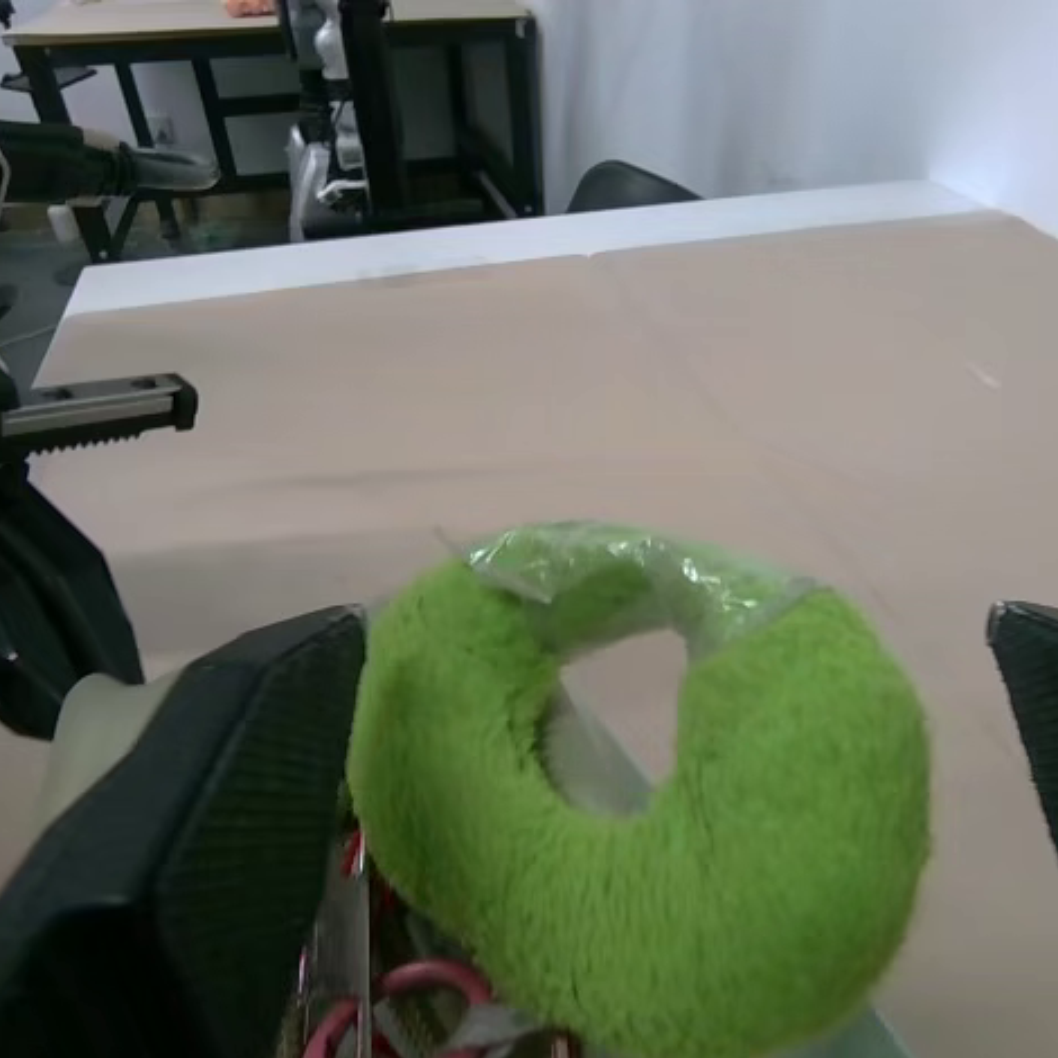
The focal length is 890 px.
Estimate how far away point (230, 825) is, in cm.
6.6
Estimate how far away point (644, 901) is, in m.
0.094
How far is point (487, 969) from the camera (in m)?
0.101
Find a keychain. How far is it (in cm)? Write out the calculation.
Location: (649, 831)
Edge pixels: (579, 1035), (696, 544)
Size in pixels = √((696 - 579)² + (1035 - 544)²) = 505 px
Physical size ≈ 5.4 cm
Distance from the camera = focal length × physical size / size in pixels = 890 × 5.4 / 505 = 9.5 cm
